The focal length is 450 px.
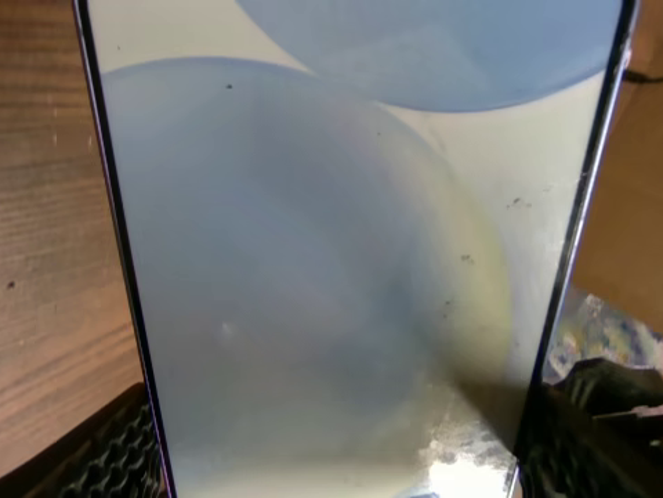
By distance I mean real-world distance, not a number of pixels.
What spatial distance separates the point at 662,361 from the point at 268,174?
1003 millimetres

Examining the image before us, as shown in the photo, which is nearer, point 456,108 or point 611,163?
point 456,108

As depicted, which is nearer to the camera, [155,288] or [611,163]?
[155,288]

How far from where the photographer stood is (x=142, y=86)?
0.208ft

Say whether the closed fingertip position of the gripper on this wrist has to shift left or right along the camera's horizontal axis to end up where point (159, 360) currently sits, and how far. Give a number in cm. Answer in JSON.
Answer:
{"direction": "left", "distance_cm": 2.9}

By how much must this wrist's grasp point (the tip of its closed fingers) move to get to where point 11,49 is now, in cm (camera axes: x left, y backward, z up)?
(10.5, -5.2, 10.1)

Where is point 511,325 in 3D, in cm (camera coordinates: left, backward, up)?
(-3.1, -7.8, -1.3)

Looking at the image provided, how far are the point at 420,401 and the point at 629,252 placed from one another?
0.891 meters

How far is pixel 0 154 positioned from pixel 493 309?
0.580 feet

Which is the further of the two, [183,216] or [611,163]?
[611,163]

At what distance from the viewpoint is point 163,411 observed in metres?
0.079

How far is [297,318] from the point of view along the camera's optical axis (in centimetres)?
7.8

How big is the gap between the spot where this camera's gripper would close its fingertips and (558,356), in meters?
1.028

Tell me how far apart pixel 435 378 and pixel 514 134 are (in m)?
0.045

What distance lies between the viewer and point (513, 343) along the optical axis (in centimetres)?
8.0

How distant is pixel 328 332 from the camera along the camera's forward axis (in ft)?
0.261

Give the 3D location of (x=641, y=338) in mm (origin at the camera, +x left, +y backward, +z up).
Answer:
(-580, -842, -167)

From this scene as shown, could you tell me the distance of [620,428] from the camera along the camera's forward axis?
286 mm

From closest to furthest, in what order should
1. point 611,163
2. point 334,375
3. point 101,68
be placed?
point 101,68
point 334,375
point 611,163

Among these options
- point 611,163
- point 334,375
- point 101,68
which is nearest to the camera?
point 101,68

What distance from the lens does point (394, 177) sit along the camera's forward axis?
0.069m

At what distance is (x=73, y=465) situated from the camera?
0.195 feet

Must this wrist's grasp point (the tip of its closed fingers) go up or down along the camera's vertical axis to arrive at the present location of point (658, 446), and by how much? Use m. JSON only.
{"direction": "down", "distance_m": 0.088}

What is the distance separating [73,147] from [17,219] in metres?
0.037

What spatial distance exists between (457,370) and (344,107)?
0.166ft

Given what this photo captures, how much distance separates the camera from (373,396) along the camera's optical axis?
85 millimetres

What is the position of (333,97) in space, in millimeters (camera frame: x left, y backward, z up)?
(0, -64, 22)
